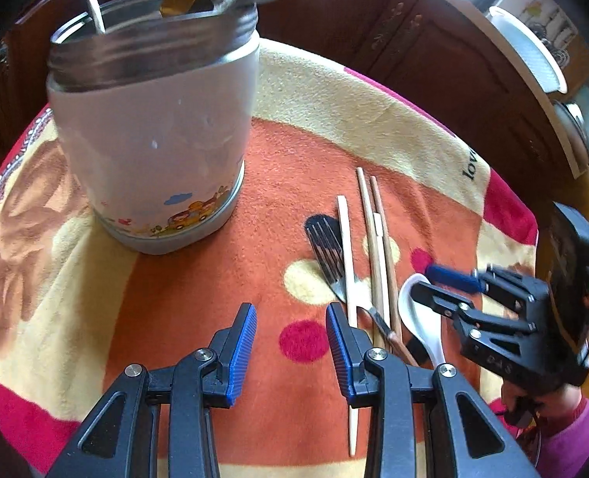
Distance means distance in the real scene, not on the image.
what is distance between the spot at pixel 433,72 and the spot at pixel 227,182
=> 63.6 cm
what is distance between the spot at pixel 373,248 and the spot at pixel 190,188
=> 14.1 cm
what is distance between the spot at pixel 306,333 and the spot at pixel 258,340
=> 3.2 cm
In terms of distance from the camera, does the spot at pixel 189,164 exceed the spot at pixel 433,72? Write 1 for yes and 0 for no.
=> 0
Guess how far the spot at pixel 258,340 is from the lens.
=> 13.3 cm
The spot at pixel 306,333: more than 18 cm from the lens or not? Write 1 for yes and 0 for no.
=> 0
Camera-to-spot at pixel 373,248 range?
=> 18.1 cm
